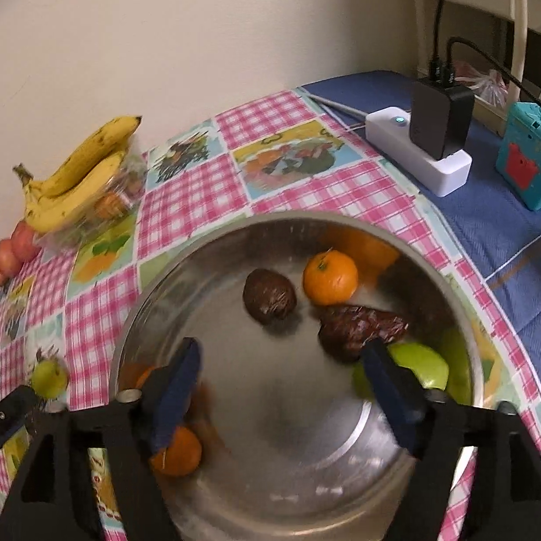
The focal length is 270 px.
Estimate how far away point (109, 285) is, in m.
0.236
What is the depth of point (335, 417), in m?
0.146
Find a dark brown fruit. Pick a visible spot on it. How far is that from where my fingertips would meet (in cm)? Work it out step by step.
Where the fingertips would meet: at (282, 345), depth ≈ 12.9 cm
Dark brown fruit: at (267, 295), depth ≈ 16.7 cm
Ahead = object depth - fingertip depth = 16.7 - 12.9 = 3.8 cm
Right of the fingertips ≈ -0.9 cm
Down from the fingertips ≈ -2.1 cm
Total distance = √(ahead² + right² + down²) = √(3.8² + (-0.9)² + (-2.1)²) = 4.4 cm
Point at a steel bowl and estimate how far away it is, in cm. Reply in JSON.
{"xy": [304, 458], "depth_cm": 13.7}
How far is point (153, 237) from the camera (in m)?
0.250
